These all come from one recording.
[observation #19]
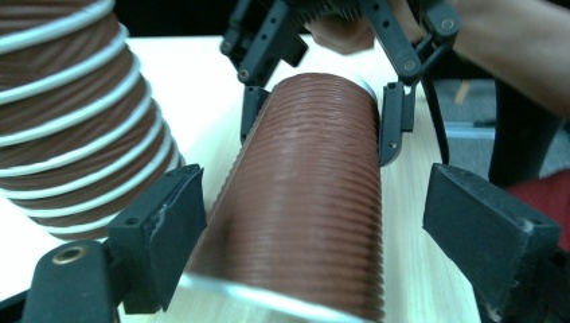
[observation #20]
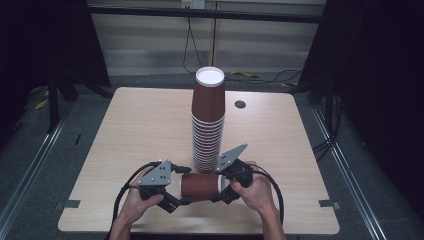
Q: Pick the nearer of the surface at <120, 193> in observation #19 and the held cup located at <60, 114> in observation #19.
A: The held cup located at <60, 114> in observation #19.
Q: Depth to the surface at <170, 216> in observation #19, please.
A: 7.4 centimetres.
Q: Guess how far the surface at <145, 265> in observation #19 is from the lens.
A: 6.6 centimetres.
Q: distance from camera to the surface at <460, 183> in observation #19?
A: 6.8 centimetres.
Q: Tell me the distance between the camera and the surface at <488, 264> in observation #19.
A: 6.2 centimetres.
